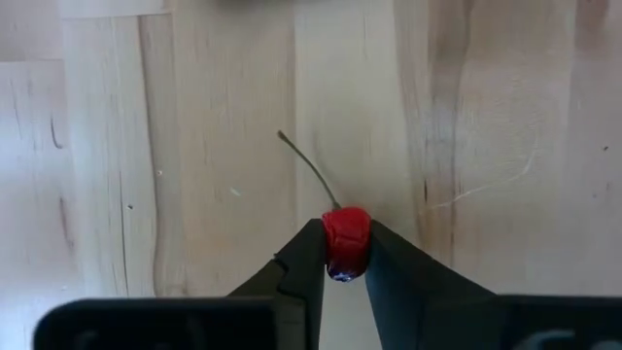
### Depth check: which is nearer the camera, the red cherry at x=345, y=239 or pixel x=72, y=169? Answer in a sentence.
Checking the red cherry at x=345, y=239 against pixel x=72, y=169, the one with less depth is the red cherry at x=345, y=239.

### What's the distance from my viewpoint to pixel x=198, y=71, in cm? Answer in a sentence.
Pixel x=198, y=71 appears at a camera distance of 11.4cm.

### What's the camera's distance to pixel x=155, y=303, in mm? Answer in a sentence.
Pixel x=155, y=303 is at a depth of 35mm.

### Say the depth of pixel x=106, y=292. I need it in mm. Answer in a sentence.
From the viewpoint of this photo, pixel x=106, y=292 is 128mm away.

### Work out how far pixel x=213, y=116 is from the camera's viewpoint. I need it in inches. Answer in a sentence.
Pixel x=213, y=116 lies at roughly 4.5in from the camera.

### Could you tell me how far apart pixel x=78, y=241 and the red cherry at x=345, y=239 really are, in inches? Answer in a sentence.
The distance from pixel x=78, y=241 to the red cherry at x=345, y=239 is 4.4in.

